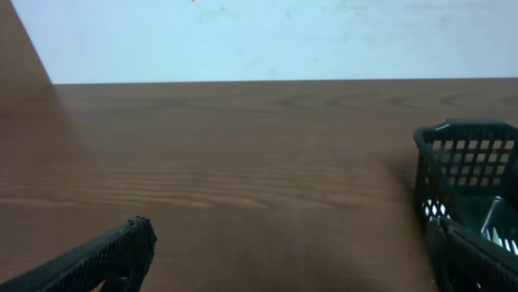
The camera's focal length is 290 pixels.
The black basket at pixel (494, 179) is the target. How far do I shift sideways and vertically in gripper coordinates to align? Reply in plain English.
Move 220 mm right and 110 mm down.

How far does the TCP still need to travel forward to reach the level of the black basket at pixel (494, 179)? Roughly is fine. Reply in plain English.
I'd say 183 mm.

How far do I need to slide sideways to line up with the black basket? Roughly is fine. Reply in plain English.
Roughly 220 mm right.

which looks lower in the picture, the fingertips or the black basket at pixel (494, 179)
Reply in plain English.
In the picture, the fingertips appear lower than the black basket at pixel (494, 179).

